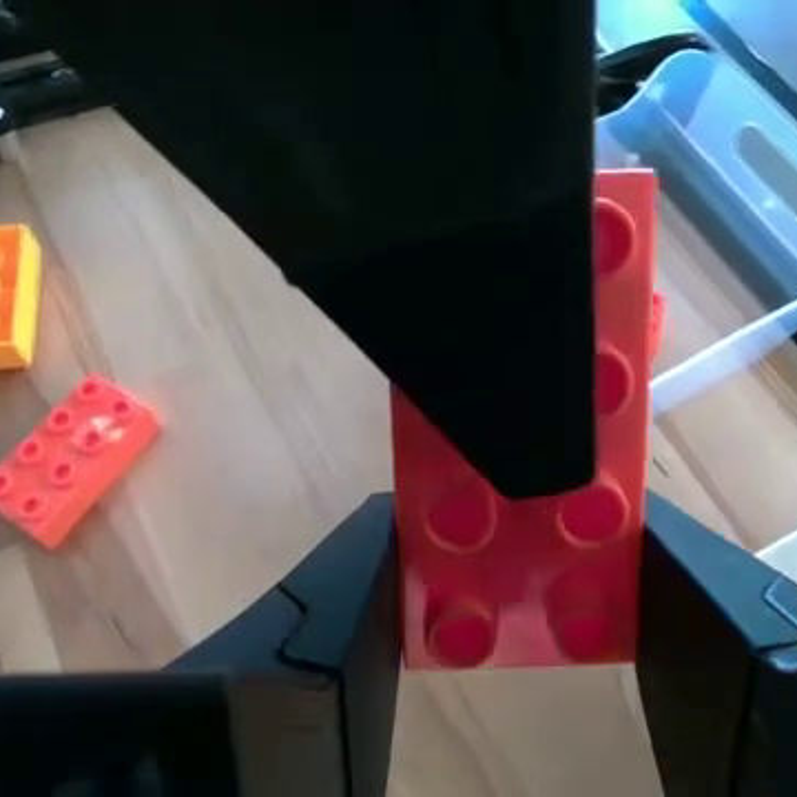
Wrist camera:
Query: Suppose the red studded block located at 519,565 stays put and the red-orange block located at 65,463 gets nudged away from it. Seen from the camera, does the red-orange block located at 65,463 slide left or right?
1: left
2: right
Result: 1
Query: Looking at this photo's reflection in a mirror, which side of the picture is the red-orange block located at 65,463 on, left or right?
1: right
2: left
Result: 1
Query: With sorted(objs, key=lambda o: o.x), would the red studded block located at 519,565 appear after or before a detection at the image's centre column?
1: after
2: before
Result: 1
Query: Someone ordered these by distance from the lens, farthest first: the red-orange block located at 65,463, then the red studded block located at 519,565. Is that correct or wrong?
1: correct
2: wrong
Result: 1
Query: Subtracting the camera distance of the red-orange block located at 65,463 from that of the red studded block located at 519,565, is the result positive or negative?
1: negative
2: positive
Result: 1
